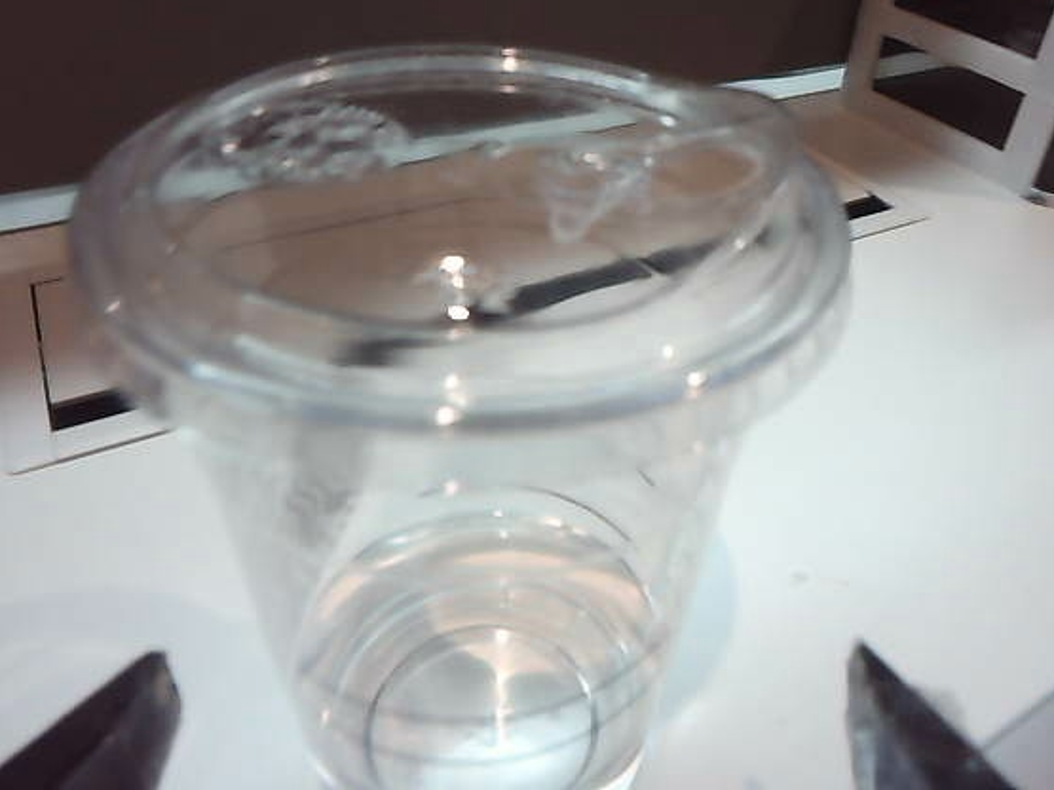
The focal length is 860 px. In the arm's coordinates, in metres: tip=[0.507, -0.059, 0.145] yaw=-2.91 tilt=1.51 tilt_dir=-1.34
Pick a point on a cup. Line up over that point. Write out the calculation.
Cup: at (464, 306)
Where the gripper would land: below the image
Error right in the image ~ -0.042 m
Error up in the image ~ 0.233 m
Image right, in the arm's axes = (cos(yaw), sin(yaw)) = (cos(-2.91), sin(-2.91)) = (-0.973, -0.230)
Image up, in the arm's axes = (-sin(yaw), cos(yaw)) = (0.230, -0.973)
Move = error right * image right + error up * image up = -0.042 * (-0.973, -0.230) + 0.233 * (0.230, -0.973) = (0.094, -0.217) m
Target = tip + move = (0.507, -0.059) + (0.094, -0.217) = (0.601, -0.276) m
Length of the move = sqrt(0.094**2 + (-0.217)**2) = 0.236 m
Lined up to begin with (within 0.02 m)? 0.236 >= 0.02, so no
